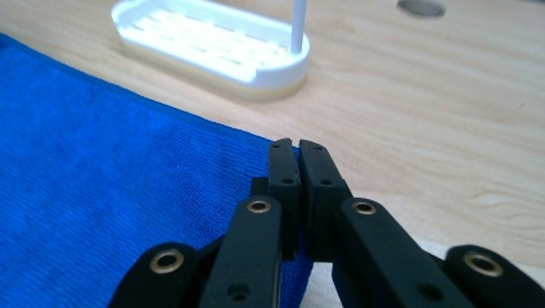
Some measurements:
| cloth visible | Yes |
